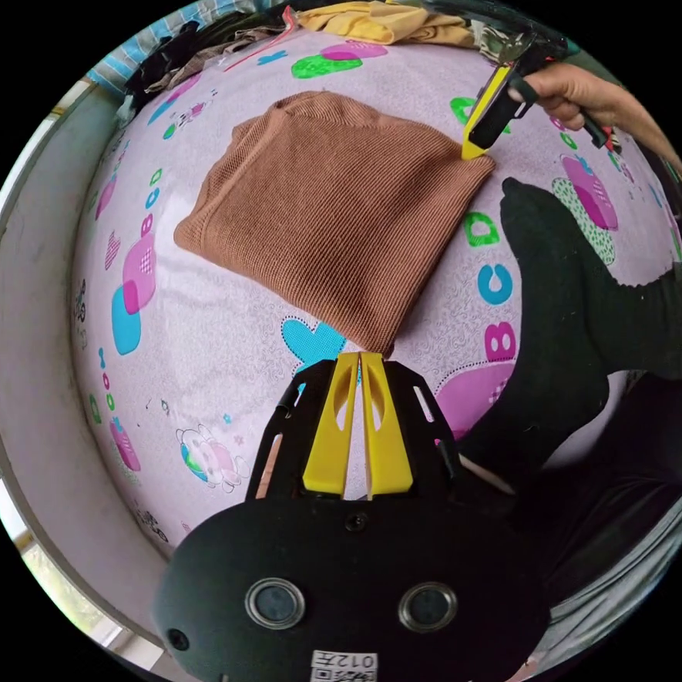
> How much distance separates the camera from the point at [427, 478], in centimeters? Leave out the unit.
5.8
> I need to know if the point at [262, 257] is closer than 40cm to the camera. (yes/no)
yes
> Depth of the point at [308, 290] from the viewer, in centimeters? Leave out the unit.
16.6
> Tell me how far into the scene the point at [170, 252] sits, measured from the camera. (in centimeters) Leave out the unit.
24.0
